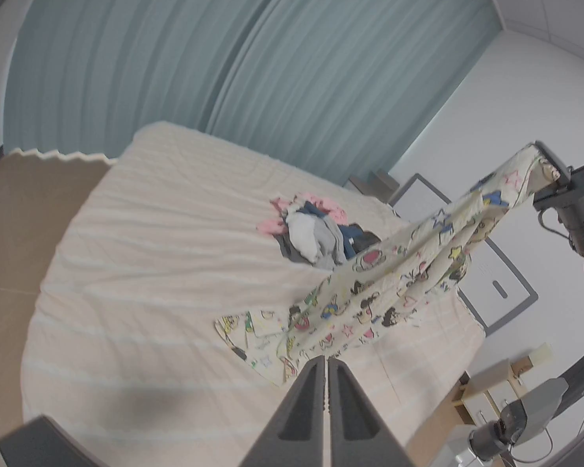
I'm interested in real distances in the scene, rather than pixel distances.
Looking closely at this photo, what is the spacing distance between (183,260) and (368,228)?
982 mm

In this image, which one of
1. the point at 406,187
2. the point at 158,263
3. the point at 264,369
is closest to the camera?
the point at 264,369

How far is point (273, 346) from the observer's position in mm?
372

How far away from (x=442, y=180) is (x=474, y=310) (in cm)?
111.7

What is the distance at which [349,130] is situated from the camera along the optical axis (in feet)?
5.059

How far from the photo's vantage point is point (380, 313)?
0.271 meters

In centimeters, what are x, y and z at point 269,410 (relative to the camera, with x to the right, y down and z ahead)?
(-4.8, 29.2, 26.7)

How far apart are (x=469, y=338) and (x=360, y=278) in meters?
1.038

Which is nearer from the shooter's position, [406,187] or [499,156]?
[499,156]

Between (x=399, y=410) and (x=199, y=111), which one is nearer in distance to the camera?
(x=399, y=410)

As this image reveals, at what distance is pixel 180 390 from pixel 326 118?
1.681 m

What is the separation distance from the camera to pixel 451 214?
8.02 inches

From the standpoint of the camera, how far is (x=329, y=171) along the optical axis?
178.8 cm

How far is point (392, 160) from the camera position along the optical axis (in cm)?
188.0

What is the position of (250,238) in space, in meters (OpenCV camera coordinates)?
(-0.120, 0.012, 0.593)

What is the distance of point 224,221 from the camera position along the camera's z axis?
0.596m

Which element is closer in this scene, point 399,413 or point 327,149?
point 399,413

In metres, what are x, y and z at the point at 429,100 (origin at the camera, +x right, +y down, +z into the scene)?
(1.208, -1.282, 1.445)

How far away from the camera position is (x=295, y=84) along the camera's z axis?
1.201m

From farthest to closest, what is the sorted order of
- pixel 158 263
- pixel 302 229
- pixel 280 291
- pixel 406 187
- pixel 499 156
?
pixel 406 187 → pixel 499 156 → pixel 302 229 → pixel 280 291 → pixel 158 263

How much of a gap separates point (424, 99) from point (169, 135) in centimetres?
199.0

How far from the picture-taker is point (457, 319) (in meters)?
0.802

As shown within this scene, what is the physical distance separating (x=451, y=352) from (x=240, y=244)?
2.961 feet
